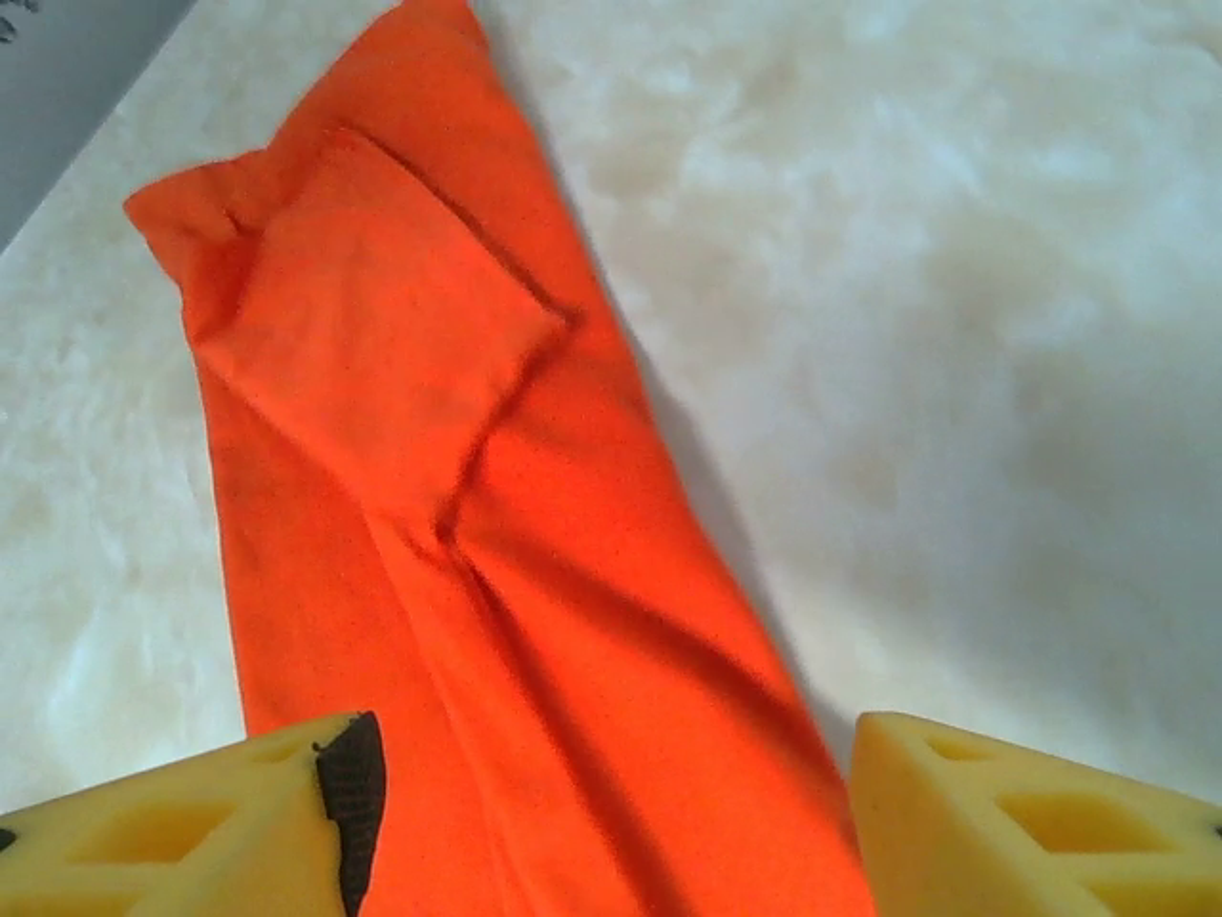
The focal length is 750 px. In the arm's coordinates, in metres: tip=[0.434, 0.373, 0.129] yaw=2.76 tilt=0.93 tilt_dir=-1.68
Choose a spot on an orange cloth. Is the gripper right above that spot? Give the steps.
Orange cloth: pixel (468, 554)
Going straight down, the gripper lands at: (763, 779)
Offset right in the image ≈ -0.080 m
Offset up in the image ≈ 0.064 m
Image right, in the arm's axes = (cos(yaw), sin(yaw)) = (cos(2.76), sin(2.76)) = (-0.928, 0.372)
Image up, in the arm's axes = (-sin(yaw), cos(yaw)) = (-0.372, -0.928)
Move = offset right × image right + offset up × image up = -0.080 × (-0.928, 0.372) + 0.064 × (-0.372, -0.928) = (0.050, -0.089) m
New position = tip + move = (0.434, 0.373) + (0.050, -0.089) = (0.484, 0.284) m
Length of the move = √(0.050² + (-0.089)²) = 0.102 m
Lined up (within 0.02 m)? 0.102 ≥ 0.02, so no
